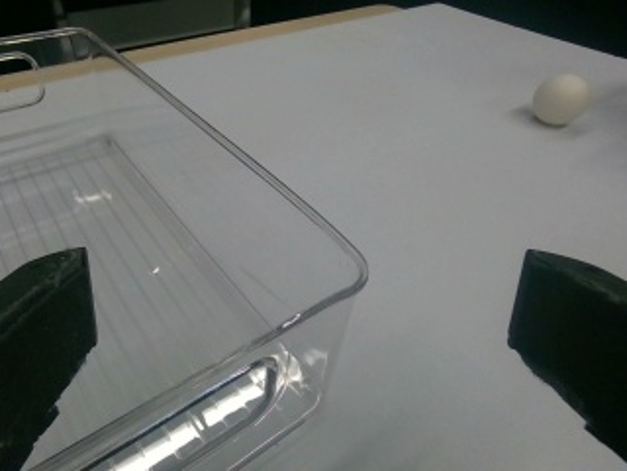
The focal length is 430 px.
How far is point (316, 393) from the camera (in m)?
0.172
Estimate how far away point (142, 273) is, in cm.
22.7
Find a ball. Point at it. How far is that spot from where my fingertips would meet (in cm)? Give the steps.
Where the fingertips would meet: at (300, 264), depth ≈ 11.4 cm
Ball: at (561, 97), depth ≈ 34.2 cm
Ahead = object depth − fingertip depth = 34.2 − 11.4 = 22.8 cm
Right of the fingertips ≈ 23.1 cm
Down from the fingertips ≈ -12.0 cm
Total distance = √(ahead² + right² + down²) = √(22.8² + 23.1² + (-12.0)²) = 34.6 cm
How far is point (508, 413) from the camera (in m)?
0.179
